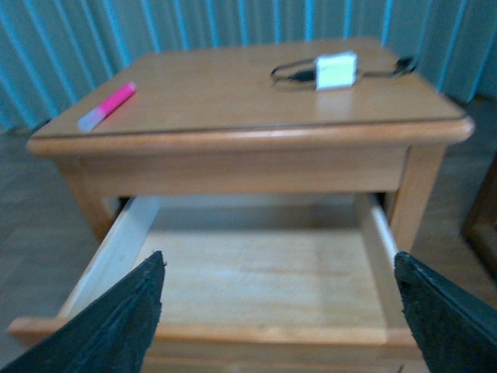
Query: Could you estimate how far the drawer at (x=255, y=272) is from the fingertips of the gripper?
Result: Approximately 332 mm
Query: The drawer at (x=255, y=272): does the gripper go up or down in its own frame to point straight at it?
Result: Down
